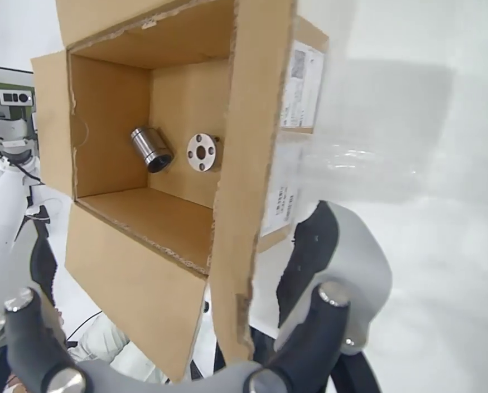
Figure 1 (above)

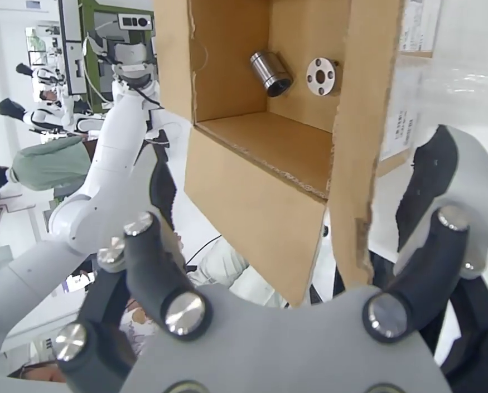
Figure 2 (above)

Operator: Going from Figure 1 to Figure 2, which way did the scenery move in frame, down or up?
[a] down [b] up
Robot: [b]
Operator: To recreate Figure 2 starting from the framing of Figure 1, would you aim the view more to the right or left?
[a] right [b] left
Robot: [b]
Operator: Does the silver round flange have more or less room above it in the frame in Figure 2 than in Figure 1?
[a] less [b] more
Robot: [a]
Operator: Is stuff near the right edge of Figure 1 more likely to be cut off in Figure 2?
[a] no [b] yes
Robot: [b]
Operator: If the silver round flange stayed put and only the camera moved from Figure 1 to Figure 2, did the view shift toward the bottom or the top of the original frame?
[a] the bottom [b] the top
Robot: [a]
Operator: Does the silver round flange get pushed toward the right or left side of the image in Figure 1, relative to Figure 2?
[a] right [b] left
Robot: [b]
